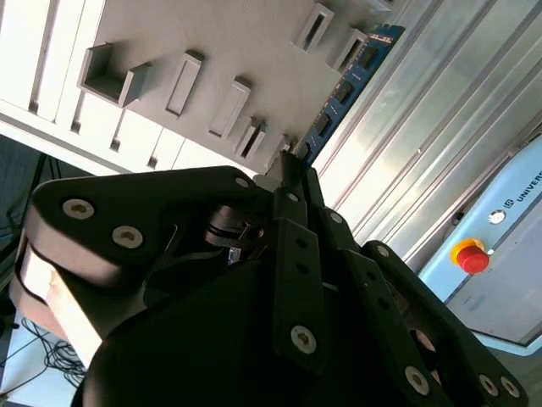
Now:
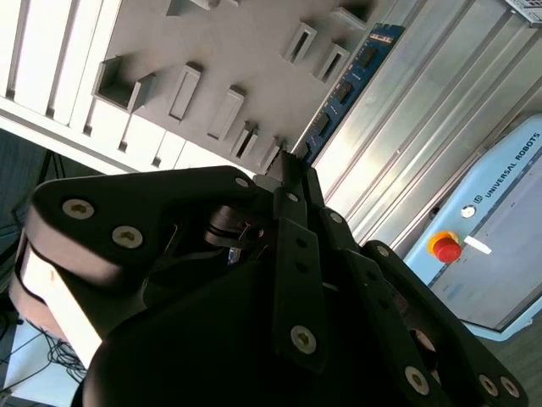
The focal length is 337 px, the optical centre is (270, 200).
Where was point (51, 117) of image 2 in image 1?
[34, 112]
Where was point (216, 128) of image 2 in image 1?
[219, 124]
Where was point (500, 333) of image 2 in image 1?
[524, 347]
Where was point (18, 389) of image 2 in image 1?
[14, 395]
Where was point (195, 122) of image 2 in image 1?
[195, 118]
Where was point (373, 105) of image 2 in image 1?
[393, 100]
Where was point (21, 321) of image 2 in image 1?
[17, 326]
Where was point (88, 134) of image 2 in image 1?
[76, 131]
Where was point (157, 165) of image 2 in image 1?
[153, 166]
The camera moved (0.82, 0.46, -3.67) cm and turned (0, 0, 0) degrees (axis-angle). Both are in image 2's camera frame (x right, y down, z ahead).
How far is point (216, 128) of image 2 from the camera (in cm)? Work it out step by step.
Match in image 1: (219, 124)
Lens distortion: small
Without the rotation = (219, 124) rotated by (0, 0, 0) degrees = (219, 124)
Shift in y = 124 - 128 = -4 px, too small to triangulate
Depth ≈ 35.0 cm
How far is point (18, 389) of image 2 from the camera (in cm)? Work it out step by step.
Match in image 1: (14, 395)
Lens distortion: small
Without the rotation = (14, 395) rotated by (0, 0, 0) degrees = (14, 395)
Shift in y = 395 - 389 = 6 px, too small to triangulate
Depth ≈ 163.1 cm
